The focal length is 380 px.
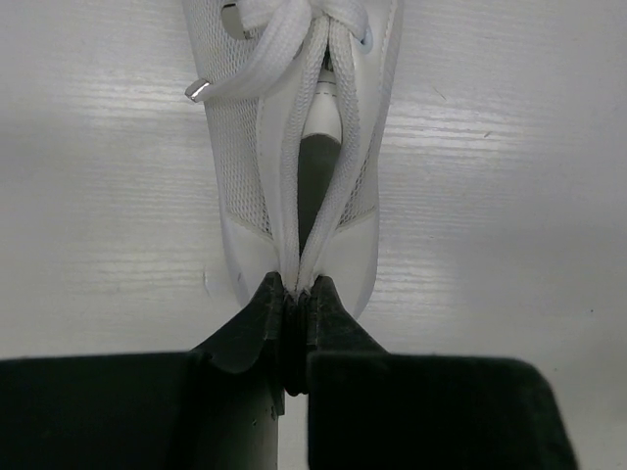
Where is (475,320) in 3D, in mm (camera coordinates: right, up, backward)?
(88, -44, -210)

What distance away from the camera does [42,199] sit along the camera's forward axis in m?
0.177

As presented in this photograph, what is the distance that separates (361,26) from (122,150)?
12.9 cm

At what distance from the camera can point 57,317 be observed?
19.0 centimetres

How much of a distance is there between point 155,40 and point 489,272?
19.7 cm

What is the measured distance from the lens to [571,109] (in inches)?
7.42

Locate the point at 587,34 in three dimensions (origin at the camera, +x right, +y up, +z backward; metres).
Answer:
(0.129, 0.098, -0.181)

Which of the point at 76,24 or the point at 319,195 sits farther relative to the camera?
the point at 76,24

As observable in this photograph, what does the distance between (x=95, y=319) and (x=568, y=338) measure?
25.7 centimetres

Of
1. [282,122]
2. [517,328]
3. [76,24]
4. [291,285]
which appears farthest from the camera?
[517,328]

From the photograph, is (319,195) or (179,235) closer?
(319,195)

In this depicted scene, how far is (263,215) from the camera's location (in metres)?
0.135

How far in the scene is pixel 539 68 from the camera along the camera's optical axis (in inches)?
7.19

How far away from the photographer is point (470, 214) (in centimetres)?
19.6

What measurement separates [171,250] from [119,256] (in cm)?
2.6

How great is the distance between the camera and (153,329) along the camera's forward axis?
19.5cm

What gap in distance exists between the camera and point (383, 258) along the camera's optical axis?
0.197 meters
